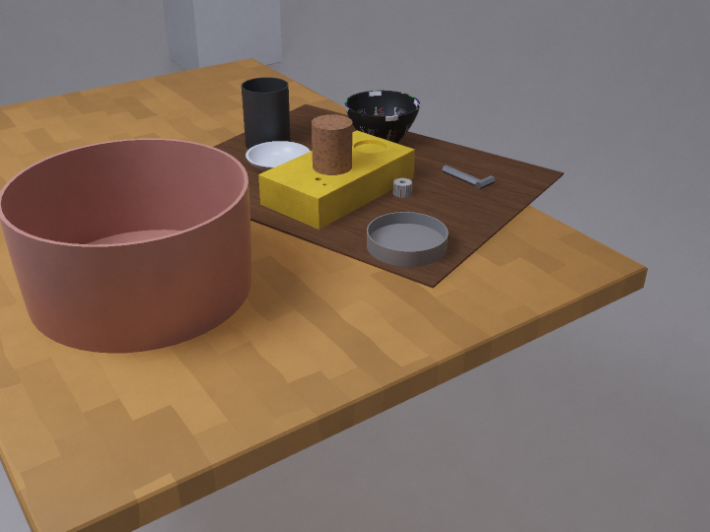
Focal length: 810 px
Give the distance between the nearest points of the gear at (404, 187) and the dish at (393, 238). 0.068 meters
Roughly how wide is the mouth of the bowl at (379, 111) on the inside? 0.092 meters
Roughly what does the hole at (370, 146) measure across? 0.040 meters
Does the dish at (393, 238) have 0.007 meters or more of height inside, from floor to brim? Yes
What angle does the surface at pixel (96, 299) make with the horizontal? 88 degrees
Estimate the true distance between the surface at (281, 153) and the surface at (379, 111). 0.159 meters
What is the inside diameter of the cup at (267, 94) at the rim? 0.056 meters
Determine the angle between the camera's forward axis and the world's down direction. 58 degrees
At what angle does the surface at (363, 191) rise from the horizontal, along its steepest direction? 90 degrees
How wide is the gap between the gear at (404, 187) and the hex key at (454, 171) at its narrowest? 0.065 meters
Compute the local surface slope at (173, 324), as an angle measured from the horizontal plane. 87 degrees
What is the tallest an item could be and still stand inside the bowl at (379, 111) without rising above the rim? 0.050 meters
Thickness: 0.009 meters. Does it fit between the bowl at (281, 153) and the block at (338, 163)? Yes
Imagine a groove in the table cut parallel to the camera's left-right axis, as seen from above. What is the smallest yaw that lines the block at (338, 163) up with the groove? 50 degrees
